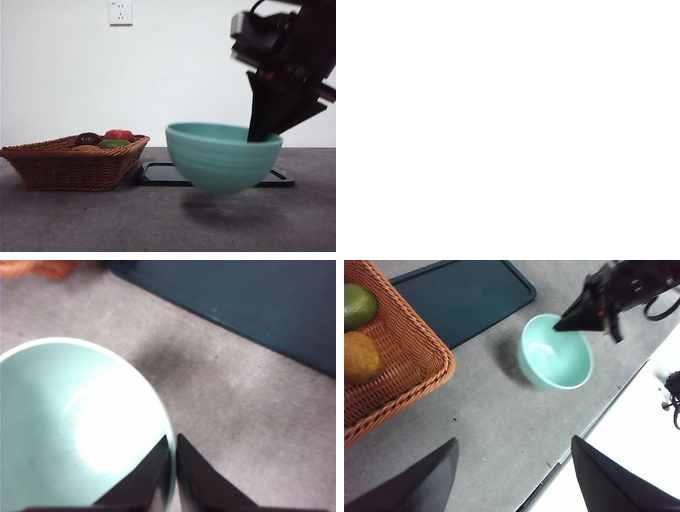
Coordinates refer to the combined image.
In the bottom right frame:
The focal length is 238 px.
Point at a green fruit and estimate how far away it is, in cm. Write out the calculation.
Pixel: (357, 304)
Edge pixels: (361, 285), (361, 325)
Size in the image = 325 - 285 = 40 px
True size ≈ 5.5 cm
Distance from the camera = focal length * true size / size in the image = 238 * 5.5 / 40 = 32.7 cm
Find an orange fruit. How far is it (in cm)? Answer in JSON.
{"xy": [359, 356], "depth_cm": 29.5}
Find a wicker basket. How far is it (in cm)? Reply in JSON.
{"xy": [407, 380], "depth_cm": 34.9}
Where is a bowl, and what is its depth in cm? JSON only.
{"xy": [555, 352], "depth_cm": 43.0}
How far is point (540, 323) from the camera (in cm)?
39.7
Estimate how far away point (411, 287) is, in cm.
41.8
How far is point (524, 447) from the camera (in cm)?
36.8
